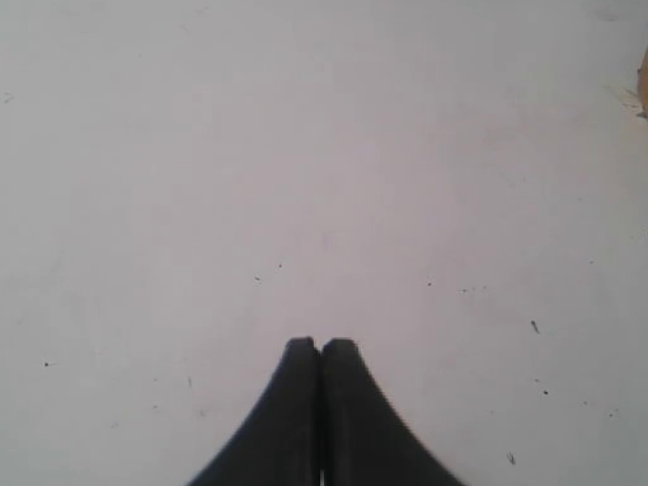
How much larger is the depth of the point at x=325, y=98 than that of the point at x=34, y=442? I need it in cm.
Answer:
about 22.6 cm
From the camera, how far is the point at x=493, y=87? I need it in cm.
Answer:
about 50.8 cm
The point at x=313, y=270 to the point at x=493, y=87, how far? I need it in cm.
Answer:
about 26.5 cm
How far does the point at x=599, y=444 lie from the point of view of this shot? I need it in cm.
Answer:
about 26.9 cm
